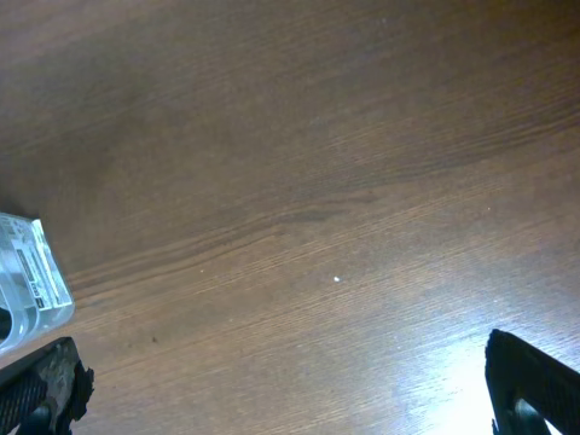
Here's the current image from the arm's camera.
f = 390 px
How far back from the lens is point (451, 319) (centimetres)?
Approx. 38.6 cm
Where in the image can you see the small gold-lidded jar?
Can't see any small gold-lidded jar
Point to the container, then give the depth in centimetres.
(28, 290), 31.5 cm
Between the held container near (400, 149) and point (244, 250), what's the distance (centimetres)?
Not in view
